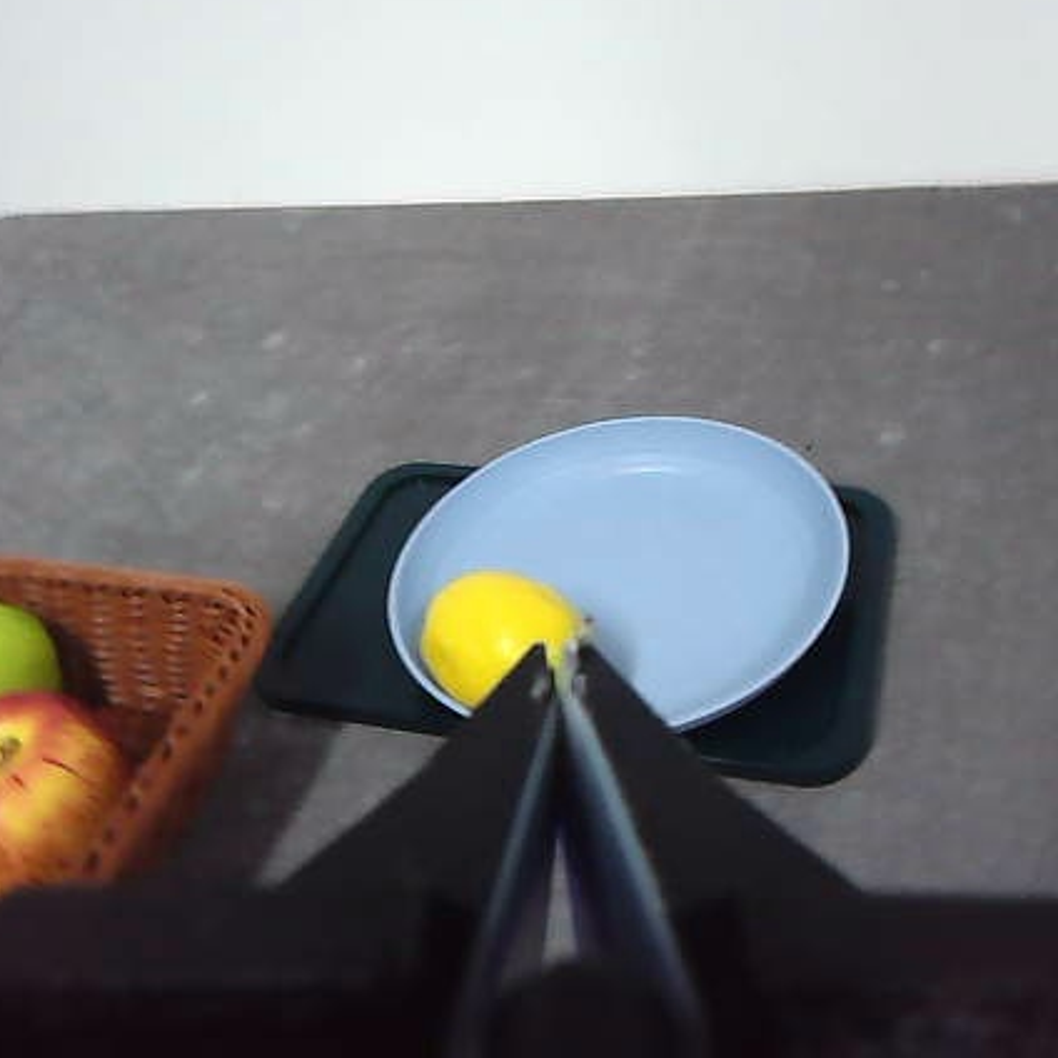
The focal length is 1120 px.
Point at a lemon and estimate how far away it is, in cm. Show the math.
Position in the image: (490, 632)
Opposite edges: (427, 665), (557, 591)
Span in pixels = √((557 − 427)² + (665 − 591)²) = 150 px
True span ≈ 5.8 cm
Depth = focal length × true span / span in pixels = 1120 × 5.8 / 150 = 43.3 cm
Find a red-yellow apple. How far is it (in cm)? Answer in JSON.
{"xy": [13, 789], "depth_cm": 37.6}
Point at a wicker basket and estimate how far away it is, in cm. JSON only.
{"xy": [155, 612], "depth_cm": 47.1}
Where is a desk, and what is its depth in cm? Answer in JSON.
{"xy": [1039, 338], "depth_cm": 60.9}
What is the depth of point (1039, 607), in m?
0.463
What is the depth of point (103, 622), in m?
0.482
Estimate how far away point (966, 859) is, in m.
0.383
